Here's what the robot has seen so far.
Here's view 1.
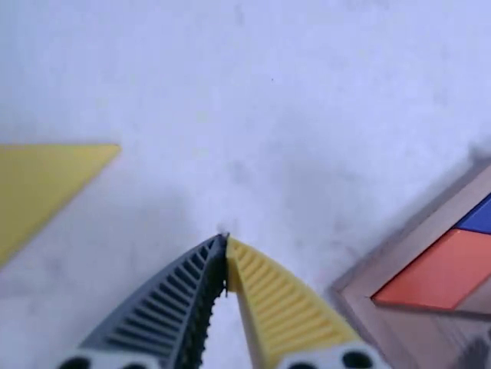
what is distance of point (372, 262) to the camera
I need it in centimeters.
Roughly 15.6 centimeters from the viewpoint.
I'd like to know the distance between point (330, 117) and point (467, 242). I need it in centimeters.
Roughly 8.7 centimeters in a straight line.
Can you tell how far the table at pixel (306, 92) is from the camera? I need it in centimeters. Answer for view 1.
Estimated at 16.2 centimeters.
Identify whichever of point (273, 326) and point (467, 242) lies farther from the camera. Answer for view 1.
Point (467, 242) is farther.
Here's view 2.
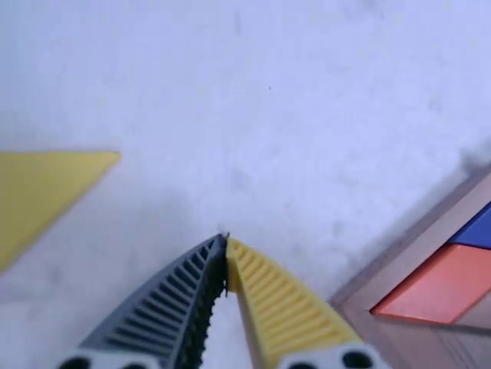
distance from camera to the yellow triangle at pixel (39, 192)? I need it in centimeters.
Maybe 13.3 centimeters.
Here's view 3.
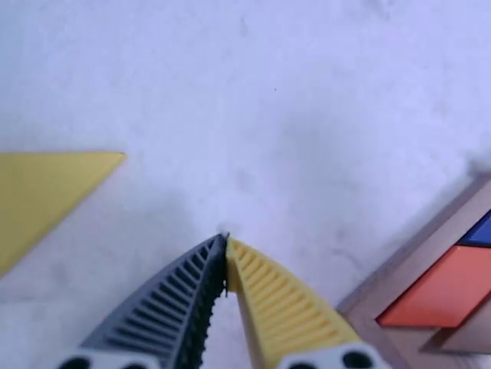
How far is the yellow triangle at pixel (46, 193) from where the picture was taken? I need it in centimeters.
That's 13.5 centimeters.
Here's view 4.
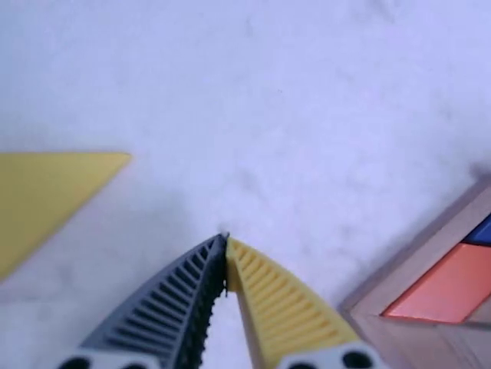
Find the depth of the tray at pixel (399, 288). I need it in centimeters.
The camera is 16.0 centimeters from the tray at pixel (399, 288).
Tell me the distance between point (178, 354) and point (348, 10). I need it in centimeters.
Looks like 17.3 centimeters.
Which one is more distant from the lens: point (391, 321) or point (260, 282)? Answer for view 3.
Point (391, 321) is the farther one.
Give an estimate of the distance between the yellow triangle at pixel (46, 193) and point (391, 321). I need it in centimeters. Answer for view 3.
They're about 15.4 centimeters apart.
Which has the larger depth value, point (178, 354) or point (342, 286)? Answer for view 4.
Point (342, 286) lies farther out.
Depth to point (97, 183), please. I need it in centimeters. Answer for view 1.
Around 14.5 centimeters.
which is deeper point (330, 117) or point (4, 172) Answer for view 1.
That would be point (330, 117).
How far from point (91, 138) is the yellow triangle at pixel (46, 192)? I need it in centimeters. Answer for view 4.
Looks like 2.9 centimeters.
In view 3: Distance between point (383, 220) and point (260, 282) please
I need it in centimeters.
It's about 8.5 centimeters.
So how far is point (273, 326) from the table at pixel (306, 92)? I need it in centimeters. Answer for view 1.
Straight line: 11.1 centimeters.
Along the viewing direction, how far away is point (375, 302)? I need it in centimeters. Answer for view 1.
That's 15.4 centimeters.
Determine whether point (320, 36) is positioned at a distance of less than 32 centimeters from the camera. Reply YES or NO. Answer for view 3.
YES
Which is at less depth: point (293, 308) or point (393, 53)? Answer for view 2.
It's point (293, 308).
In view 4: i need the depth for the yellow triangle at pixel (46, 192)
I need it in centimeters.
13.6 centimeters from the camera.
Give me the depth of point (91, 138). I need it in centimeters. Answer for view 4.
Looks like 15.0 centimeters.
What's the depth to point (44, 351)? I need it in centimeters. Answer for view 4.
13.6 centimeters.
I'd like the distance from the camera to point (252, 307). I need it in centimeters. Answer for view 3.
The depth is 9.3 centimeters.
